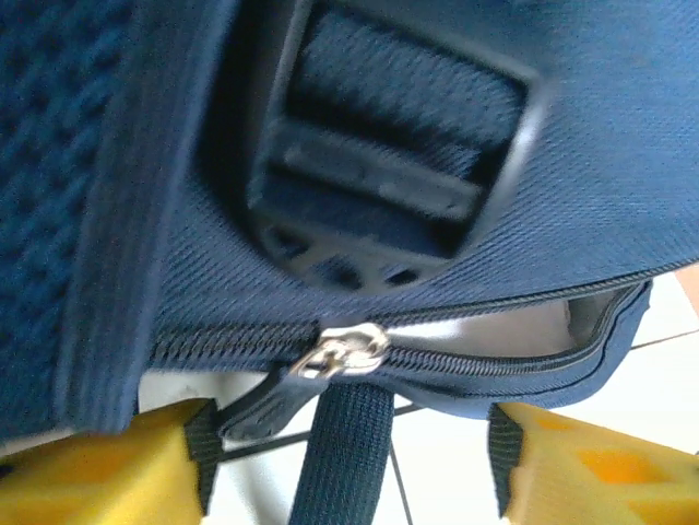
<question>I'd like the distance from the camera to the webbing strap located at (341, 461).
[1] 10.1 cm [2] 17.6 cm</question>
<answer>1</answer>
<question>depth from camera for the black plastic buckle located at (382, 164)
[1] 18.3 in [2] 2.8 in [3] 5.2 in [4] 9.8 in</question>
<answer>2</answer>
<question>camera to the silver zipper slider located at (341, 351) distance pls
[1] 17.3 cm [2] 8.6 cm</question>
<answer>2</answer>
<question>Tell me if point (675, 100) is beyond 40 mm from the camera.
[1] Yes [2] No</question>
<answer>1</answer>
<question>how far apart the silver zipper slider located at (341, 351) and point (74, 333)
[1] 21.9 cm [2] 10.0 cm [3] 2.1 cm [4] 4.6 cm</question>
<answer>4</answer>
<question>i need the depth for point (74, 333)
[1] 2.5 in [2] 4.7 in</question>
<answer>1</answer>
